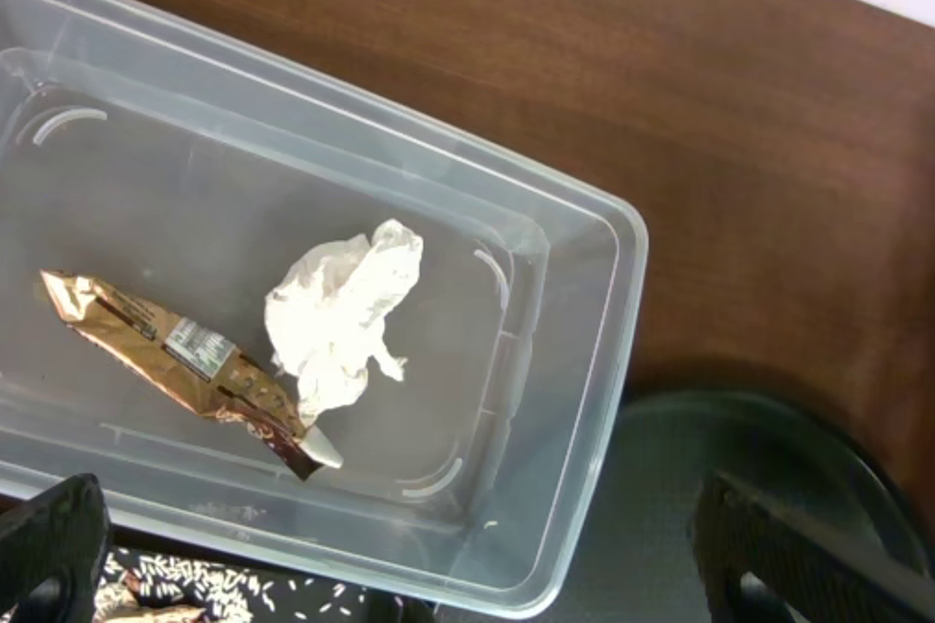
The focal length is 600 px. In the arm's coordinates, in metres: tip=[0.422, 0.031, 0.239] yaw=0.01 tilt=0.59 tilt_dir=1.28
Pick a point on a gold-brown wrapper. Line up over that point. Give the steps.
Gold-brown wrapper: pixel (183, 355)
Where the gripper would land: (315, 401)
Gap right in the image ≈ -0.066 m
Gap up in the image ≈ 0.022 m
Image right, in the arm's axes = (cos(yaw), sin(yaw)) = (cos(0.01), sin(0.01)) = (1.000, 0.010)
Image up, in the arm's axes = (-sin(yaw), cos(yaw)) = (-0.010, 1.000)
Move = gap right × image right + gap up × image up = -0.066 × (1.000, 0.010) + 0.022 × (-0.010, 1.000) = (-0.066, 0.021) m
Target = tip + move = (0.422, 0.031) + (-0.066, 0.021) = (0.356, 0.052) m
Distance to move = √((-0.066)² + 0.021²) = 0.069 m
Lined up before moving (within 0.02 m)? 0.069 ≥ 0.02, so no
